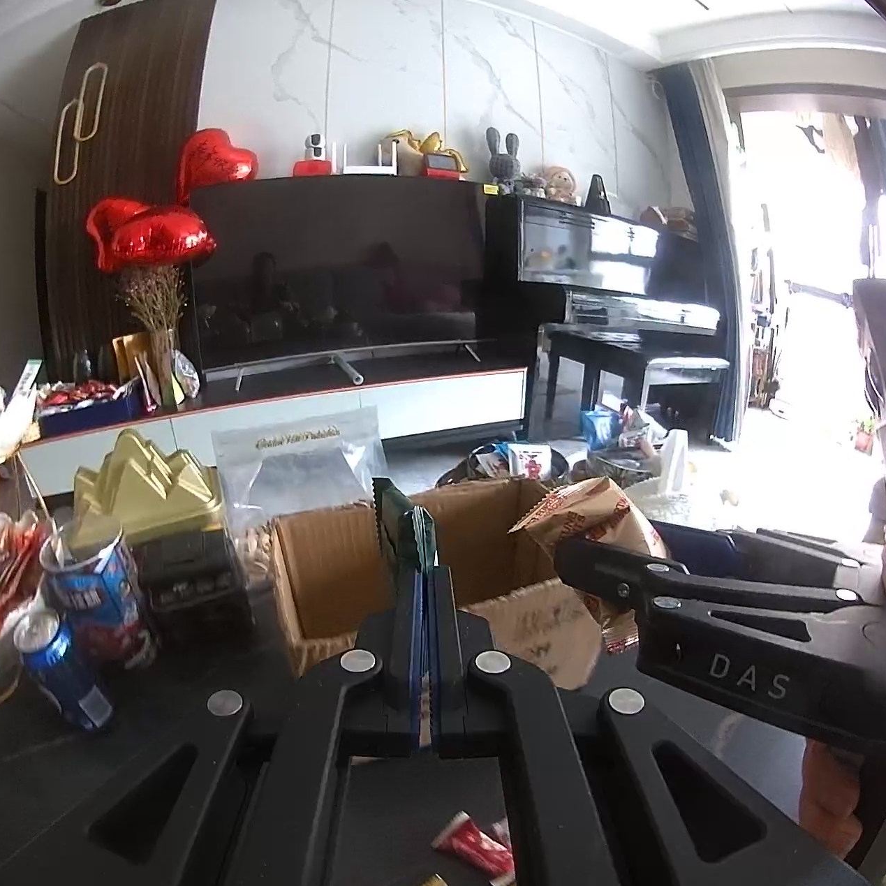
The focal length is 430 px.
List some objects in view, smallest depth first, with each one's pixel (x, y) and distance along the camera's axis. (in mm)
1. blue soda can: [89, 568]; 279 mm
2. cardboard box: [329, 573]; 355 mm
3. black box: [191, 581]; 369 mm
4. gold plastic container: [153, 495]; 408 mm
5. clear plastic bag: [268, 472]; 483 mm
6. red heart balloon: [167, 234]; 989 mm
7. red heart balloon: [102, 220]; 1013 mm
8. red heart balloon: [209, 157]; 1076 mm

